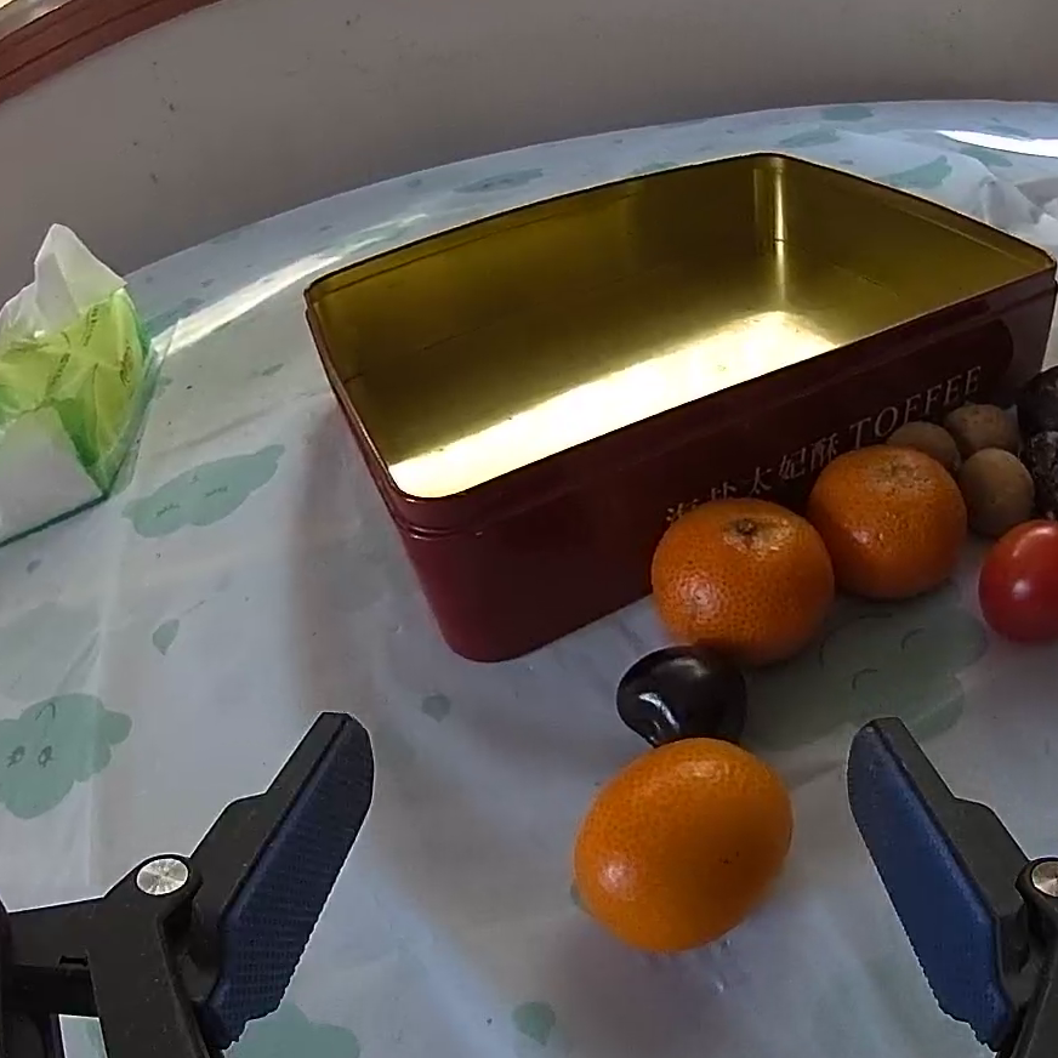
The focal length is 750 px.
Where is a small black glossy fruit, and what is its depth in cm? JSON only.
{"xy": [682, 698], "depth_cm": 14.8}
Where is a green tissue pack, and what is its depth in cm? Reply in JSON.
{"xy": [43, 407], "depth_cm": 23.6}
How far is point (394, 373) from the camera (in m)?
0.301
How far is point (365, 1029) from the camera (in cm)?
11.5
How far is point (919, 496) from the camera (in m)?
0.169
